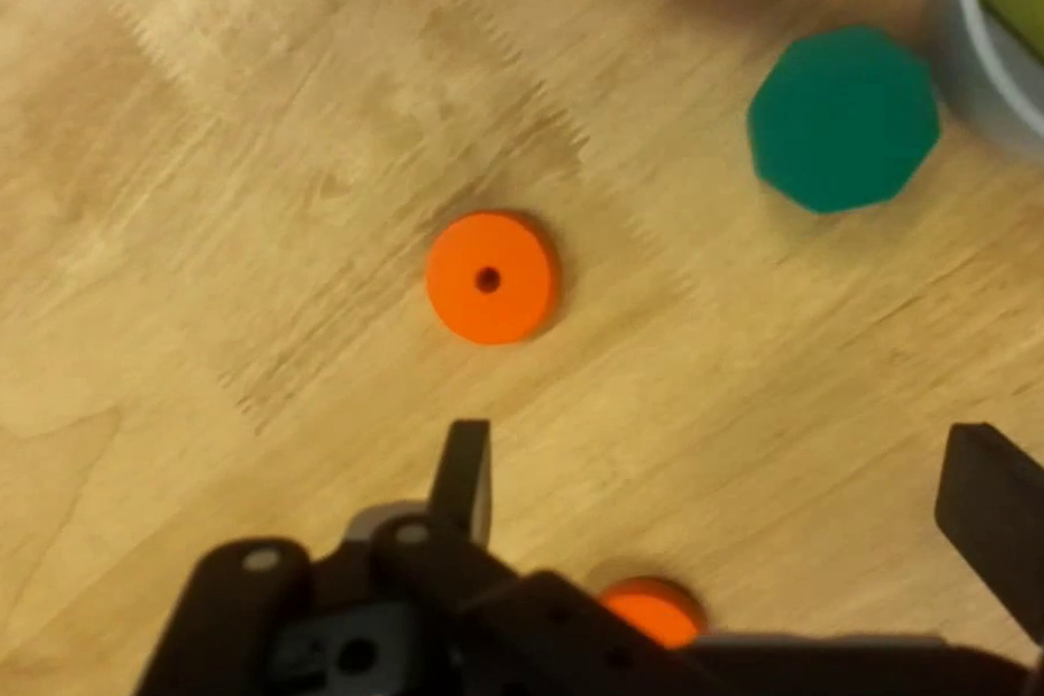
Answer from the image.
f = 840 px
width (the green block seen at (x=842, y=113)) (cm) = 3.7
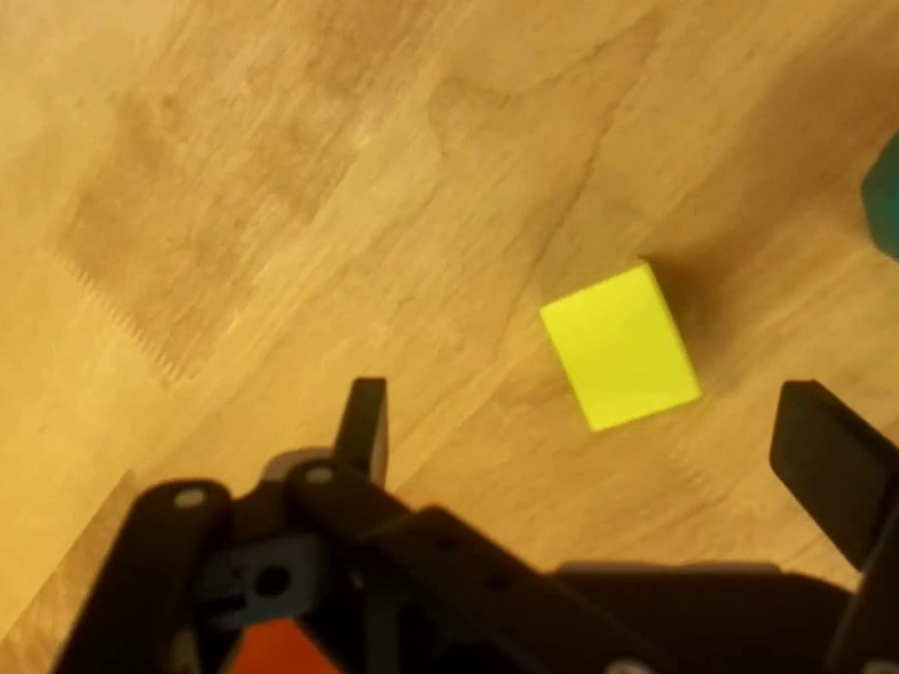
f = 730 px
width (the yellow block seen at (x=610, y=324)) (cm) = 2.8
